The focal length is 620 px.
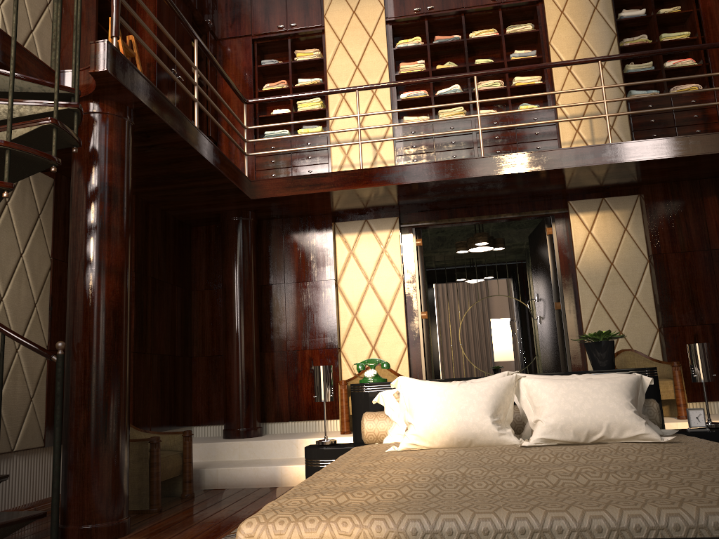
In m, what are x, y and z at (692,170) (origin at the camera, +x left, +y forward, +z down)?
(-2.67, 5.00, -0.80)

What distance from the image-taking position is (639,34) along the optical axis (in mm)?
6022

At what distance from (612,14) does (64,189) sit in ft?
16.1

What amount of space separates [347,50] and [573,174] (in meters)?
2.52

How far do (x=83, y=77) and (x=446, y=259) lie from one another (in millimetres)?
4980

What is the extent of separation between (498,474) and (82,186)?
253 cm

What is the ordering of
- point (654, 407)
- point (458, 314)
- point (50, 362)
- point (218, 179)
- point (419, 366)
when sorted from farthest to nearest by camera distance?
point (458, 314)
point (419, 366)
point (218, 179)
point (50, 362)
point (654, 407)

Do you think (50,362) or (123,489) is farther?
(50,362)

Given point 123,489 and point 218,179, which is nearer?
point 123,489

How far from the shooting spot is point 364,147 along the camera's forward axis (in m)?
5.84

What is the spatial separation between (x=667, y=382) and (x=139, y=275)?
409 cm

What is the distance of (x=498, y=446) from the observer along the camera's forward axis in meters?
2.40

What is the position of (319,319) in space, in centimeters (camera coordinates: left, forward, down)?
(36, 552, 45)

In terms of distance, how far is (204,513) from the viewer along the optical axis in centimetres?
346

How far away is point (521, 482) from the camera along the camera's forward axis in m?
1.56

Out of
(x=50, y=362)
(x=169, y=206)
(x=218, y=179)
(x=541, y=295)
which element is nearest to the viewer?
(x=50, y=362)

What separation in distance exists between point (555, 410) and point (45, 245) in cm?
336

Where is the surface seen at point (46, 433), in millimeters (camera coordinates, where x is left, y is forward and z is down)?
(1980, 3941, 1038)

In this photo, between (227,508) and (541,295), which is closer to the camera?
(227,508)

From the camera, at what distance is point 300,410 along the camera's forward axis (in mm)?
5414

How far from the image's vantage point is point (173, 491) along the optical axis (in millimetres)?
4072

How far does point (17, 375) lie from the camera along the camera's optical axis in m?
3.73

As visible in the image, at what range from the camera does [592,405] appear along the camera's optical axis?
2.36 metres
